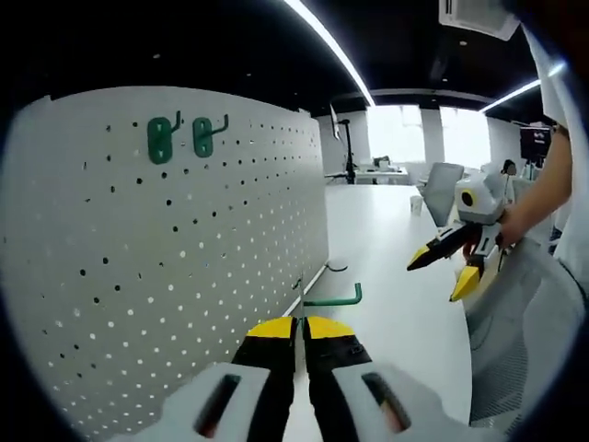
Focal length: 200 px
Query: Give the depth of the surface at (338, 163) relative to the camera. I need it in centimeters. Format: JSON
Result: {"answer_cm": 504.7}
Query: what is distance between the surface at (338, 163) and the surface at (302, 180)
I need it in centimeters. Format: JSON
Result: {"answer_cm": 507.1}
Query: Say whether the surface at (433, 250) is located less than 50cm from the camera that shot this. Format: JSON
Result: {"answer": true}
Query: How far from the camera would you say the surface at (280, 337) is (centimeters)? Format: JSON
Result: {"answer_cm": 7.9}
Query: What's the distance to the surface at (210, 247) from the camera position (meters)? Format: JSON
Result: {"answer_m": 0.198}
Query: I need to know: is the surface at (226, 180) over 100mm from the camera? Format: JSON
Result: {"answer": true}
